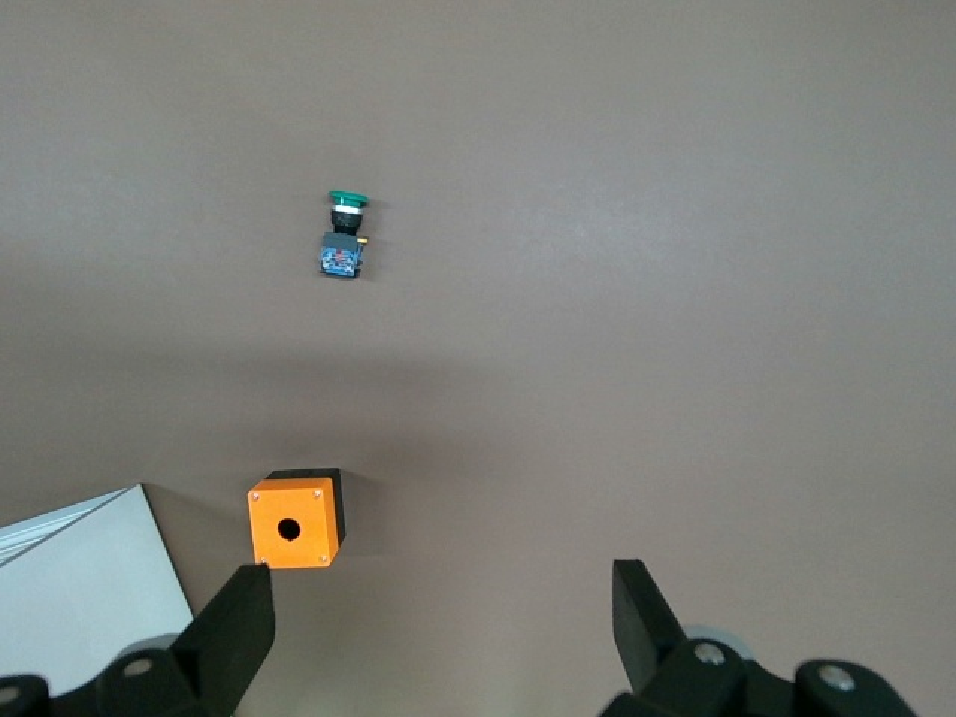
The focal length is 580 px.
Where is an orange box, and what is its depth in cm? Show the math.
Position in the image: (296, 519)
Edges: (295, 469), (298, 566)
Size in pixels = √((298 − 295)² + (566 − 469)²) = 97 px
Physical size ≈ 9.4 cm
Distance from the camera = focal length × physical size ÷ size in pixels = 580 × 9.4 ÷ 97 = 56.2 cm
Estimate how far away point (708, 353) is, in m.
0.57
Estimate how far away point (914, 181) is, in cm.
54.6
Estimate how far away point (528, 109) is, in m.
0.55
